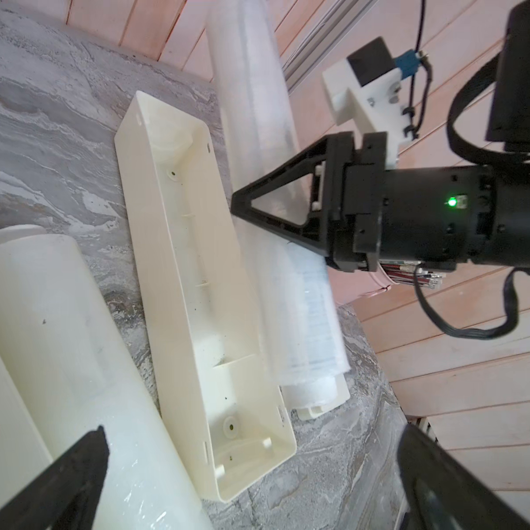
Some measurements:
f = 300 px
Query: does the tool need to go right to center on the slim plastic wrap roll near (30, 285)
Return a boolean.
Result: False
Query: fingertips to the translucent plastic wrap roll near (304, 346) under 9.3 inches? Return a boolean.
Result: True
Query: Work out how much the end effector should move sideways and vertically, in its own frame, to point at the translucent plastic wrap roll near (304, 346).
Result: Shift 3.4 centimetres right and 3.9 centimetres down.
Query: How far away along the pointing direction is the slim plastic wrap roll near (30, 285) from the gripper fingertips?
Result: Looks like 8.1 centimetres.
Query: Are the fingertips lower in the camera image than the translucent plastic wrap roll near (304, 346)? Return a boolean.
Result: True.
